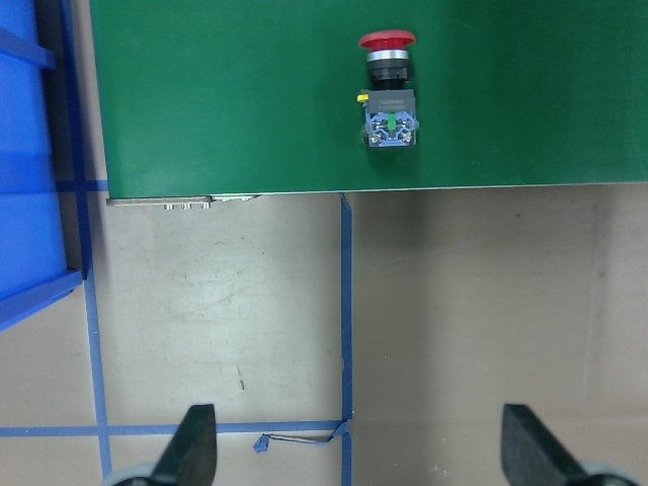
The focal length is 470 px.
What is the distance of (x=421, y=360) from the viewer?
46.1 centimetres

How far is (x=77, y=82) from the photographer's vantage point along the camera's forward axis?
1.343 feet

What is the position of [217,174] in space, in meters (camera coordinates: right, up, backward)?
(-0.083, 0.053, -0.357)

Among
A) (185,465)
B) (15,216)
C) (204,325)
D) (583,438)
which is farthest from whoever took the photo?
(583,438)

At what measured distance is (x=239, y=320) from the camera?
1.473 feet

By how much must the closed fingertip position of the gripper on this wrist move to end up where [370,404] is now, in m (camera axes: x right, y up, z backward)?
(0.031, -0.101, -0.306)

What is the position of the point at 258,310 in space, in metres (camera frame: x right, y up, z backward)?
(-0.065, -0.062, -0.448)

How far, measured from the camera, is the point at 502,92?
1.170 ft

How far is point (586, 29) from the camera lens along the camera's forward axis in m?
0.353

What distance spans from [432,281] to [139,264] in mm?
277

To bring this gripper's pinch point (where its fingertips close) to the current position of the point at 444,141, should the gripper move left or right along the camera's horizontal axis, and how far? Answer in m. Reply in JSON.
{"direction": "right", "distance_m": 0.078}

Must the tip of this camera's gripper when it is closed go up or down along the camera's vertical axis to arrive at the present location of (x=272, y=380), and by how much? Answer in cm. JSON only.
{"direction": "down", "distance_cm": 7.5}

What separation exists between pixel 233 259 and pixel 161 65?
177 mm

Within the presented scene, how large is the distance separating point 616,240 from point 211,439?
441mm

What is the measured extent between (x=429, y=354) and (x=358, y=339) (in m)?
0.072

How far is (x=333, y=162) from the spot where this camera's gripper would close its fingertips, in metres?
0.232

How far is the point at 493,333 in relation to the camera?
45.8 cm

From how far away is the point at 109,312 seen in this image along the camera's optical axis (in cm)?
44.4

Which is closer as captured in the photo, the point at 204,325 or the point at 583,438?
the point at 204,325

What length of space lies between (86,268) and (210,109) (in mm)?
202

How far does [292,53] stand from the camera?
0.347m

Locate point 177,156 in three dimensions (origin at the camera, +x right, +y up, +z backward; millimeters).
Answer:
(-112, 67, -355)

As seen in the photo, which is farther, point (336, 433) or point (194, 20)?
point (336, 433)

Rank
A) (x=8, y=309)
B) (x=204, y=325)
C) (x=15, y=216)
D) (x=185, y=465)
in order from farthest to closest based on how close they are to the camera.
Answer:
1. (x=204, y=325)
2. (x=15, y=216)
3. (x=8, y=309)
4. (x=185, y=465)

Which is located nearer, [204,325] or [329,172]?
[329,172]

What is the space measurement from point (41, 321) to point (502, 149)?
0.438 meters

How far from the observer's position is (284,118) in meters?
0.354
